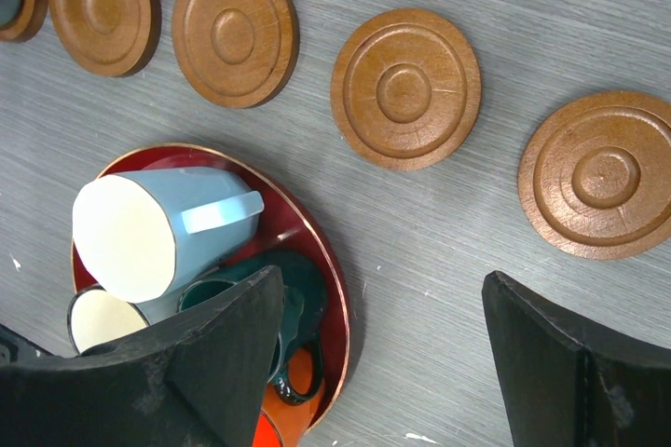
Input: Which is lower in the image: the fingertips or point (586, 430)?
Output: Point (586, 430)
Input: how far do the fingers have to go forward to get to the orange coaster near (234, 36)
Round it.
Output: Roughly 23 cm
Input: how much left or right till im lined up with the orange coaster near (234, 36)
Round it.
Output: 12 cm left
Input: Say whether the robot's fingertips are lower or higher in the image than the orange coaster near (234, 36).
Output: Lower
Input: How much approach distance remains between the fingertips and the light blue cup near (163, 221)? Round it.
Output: Roughly 7 cm
